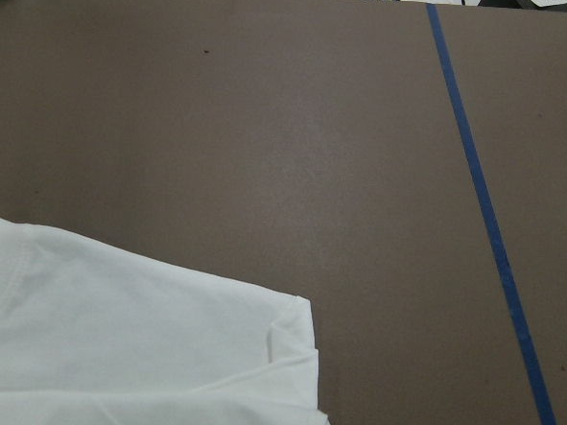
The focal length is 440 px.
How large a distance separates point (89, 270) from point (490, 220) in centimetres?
28.6

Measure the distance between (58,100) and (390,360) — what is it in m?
0.302

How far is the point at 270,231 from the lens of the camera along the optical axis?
1.010 ft

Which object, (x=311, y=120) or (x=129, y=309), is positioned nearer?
(x=129, y=309)

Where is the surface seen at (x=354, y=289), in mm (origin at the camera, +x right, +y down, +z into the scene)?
(47, 51, 298)

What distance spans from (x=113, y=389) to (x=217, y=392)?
58 mm

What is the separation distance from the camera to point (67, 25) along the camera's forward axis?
0.367m

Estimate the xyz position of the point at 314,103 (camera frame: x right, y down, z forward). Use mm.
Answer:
(25, -90, 365)

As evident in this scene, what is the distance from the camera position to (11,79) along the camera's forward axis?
336 millimetres

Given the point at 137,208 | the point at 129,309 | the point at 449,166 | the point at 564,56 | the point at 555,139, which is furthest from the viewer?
the point at 564,56

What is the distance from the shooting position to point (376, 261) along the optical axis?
1.015 ft

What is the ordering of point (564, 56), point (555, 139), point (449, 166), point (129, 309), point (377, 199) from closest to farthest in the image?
point (129, 309), point (377, 199), point (449, 166), point (555, 139), point (564, 56)

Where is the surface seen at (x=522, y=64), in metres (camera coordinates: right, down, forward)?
(0.225, -0.139, 0.419)

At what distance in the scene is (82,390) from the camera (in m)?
0.246

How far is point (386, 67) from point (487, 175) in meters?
0.128

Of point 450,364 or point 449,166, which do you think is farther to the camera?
point 449,166

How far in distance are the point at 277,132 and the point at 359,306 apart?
14.6 centimetres

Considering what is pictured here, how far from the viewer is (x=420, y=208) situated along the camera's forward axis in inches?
13.13

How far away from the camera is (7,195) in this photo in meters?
0.294

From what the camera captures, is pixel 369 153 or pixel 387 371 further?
pixel 369 153

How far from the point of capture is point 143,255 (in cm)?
28.8

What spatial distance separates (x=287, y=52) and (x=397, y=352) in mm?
261

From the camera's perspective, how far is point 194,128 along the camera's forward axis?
338mm
